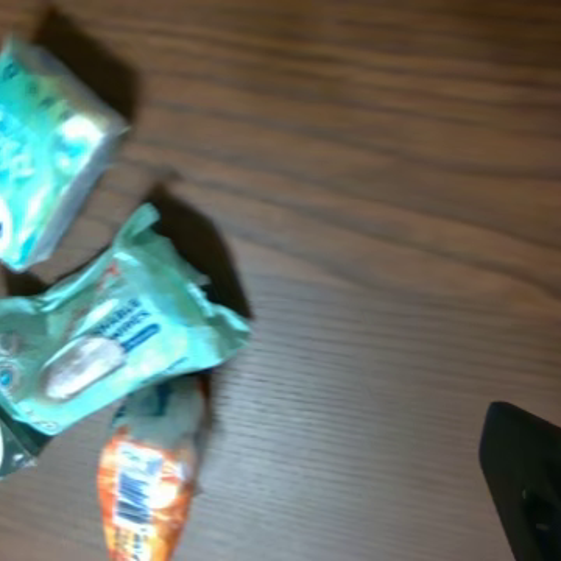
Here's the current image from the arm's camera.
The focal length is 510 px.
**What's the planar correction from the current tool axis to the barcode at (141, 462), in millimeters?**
It's 26 millimeters to the left and 72 millimeters down.

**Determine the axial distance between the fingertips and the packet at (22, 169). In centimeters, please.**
About 11 centimeters along the axis.

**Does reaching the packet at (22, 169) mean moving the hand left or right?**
Left, judging by the image.

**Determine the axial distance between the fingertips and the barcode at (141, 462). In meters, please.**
I'd say 0.07 meters.

